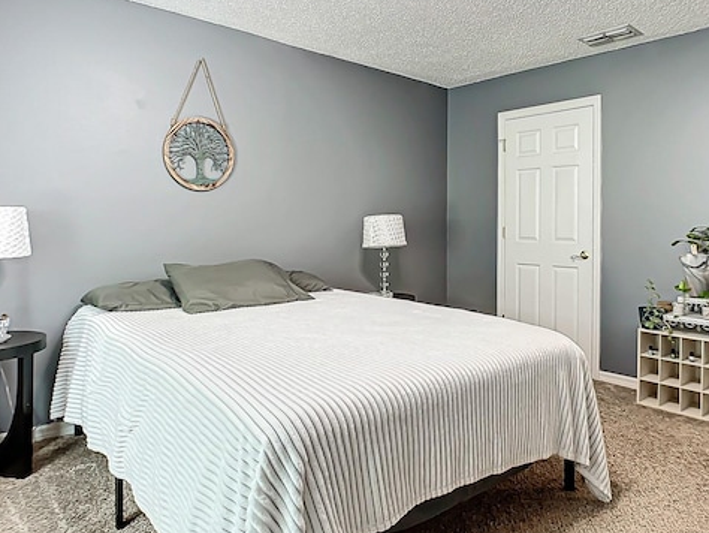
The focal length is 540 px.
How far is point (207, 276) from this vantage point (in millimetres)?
2981

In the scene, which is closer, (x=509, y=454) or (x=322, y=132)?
(x=509, y=454)

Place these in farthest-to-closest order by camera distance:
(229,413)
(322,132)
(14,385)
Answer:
(322,132), (14,385), (229,413)

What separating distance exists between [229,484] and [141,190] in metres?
2.28

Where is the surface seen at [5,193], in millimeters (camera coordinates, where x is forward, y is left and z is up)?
(2675, 1747, 365)

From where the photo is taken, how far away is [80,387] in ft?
8.33

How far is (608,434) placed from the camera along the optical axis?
2.93 meters

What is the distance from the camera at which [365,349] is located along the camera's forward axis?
1.94 meters

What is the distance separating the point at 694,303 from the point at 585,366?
5.24ft

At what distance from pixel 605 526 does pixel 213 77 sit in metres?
3.13

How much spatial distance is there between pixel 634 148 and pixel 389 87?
6.36ft

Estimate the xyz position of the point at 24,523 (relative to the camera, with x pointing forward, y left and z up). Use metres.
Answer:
(2.05, 1.23, -0.95)

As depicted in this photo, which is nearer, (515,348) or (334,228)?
(515,348)

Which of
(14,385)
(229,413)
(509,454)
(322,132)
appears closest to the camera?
(229,413)

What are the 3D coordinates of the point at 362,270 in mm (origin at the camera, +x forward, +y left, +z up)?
(4330, -66, -26)

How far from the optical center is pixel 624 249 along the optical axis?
3.82 metres

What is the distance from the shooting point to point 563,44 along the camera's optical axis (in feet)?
11.9

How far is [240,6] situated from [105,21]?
0.75 metres

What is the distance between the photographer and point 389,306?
2950 millimetres

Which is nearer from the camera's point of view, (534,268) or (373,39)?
(373,39)

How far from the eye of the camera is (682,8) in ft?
9.84

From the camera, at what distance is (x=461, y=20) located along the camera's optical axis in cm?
322

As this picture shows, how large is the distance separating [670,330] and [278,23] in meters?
3.08
